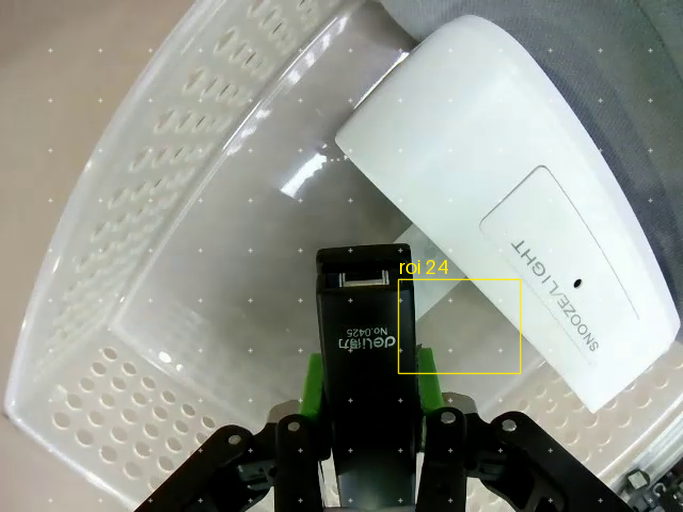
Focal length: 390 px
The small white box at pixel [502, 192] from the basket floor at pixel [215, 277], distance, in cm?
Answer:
12.4cm
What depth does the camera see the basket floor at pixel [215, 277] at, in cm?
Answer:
16.4cm
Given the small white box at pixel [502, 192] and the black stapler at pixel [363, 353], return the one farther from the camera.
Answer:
the black stapler
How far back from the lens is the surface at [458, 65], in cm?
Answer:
7.8cm
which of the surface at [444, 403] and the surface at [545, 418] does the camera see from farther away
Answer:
the surface at [545, 418]
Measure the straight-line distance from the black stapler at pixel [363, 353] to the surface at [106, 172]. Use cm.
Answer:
8.5cm
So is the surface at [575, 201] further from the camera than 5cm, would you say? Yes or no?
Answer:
yes
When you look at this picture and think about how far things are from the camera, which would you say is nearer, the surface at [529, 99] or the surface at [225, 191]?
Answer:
the surface at [529, 99]
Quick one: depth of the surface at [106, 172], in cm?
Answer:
8.1cm
